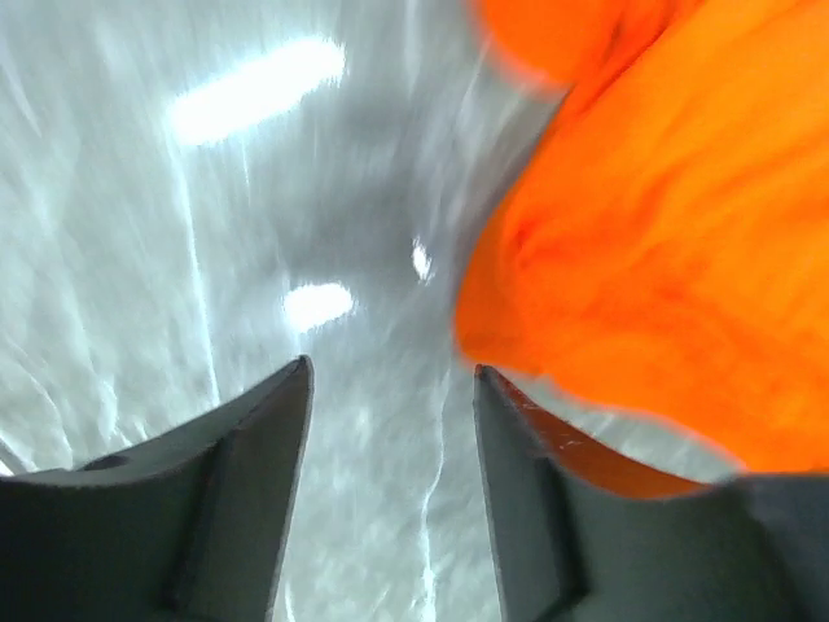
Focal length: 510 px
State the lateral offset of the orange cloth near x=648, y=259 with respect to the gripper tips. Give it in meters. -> 0.105 to the right
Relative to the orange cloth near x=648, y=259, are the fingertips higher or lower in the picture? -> lower
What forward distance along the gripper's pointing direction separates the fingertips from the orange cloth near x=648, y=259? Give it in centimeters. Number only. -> 7.5
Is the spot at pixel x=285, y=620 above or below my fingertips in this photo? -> below
